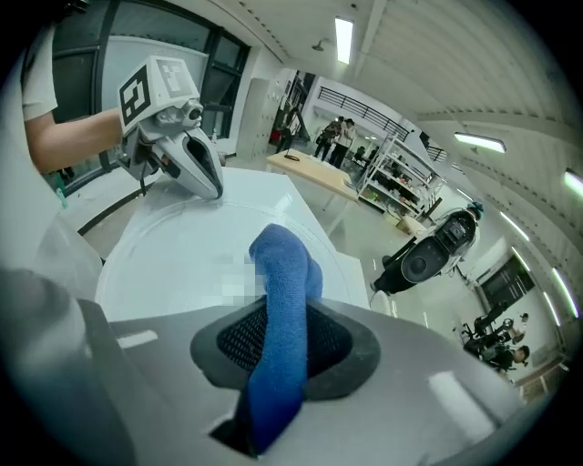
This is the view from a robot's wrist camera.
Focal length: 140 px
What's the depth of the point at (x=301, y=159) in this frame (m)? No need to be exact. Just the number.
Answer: 1.6
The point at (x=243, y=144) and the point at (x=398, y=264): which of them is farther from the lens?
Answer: point at (x=243, y=144)
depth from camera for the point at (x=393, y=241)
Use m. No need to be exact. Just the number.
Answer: 2.6
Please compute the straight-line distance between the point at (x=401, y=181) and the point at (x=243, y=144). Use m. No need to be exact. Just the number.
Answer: 4.0
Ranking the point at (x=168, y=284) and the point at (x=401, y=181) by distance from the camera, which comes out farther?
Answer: point at (x=401, y=181)
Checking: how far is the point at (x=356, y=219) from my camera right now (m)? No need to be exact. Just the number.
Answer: 2.7
